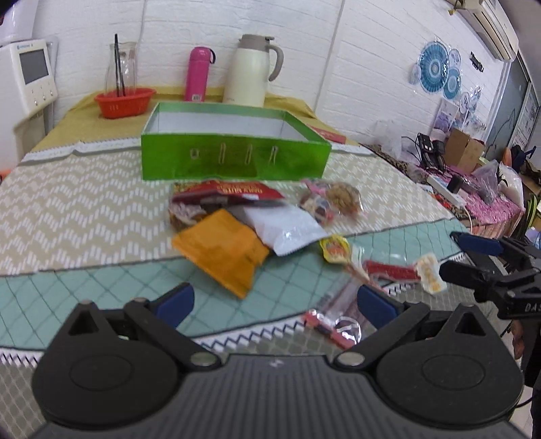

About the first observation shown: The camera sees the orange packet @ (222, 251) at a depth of 18.5 cm.
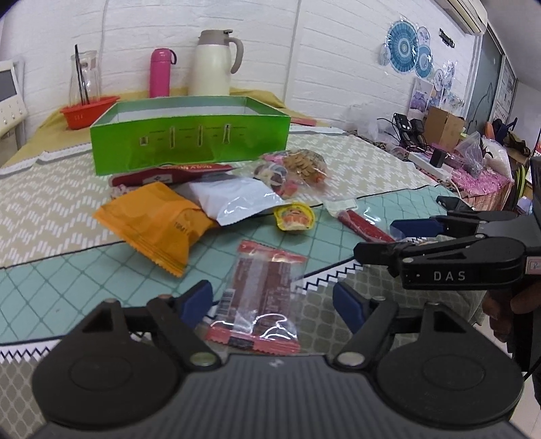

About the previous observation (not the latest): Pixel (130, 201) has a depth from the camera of 26.8 cm.
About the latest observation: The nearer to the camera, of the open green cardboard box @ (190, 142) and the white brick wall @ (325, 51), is the open green cardboard box.
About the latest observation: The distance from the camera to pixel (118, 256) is 16.9 cm.
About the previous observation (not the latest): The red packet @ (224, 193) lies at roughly 26.5 cm from the camera.
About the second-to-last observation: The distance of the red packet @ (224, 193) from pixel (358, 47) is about 94.0 cm.
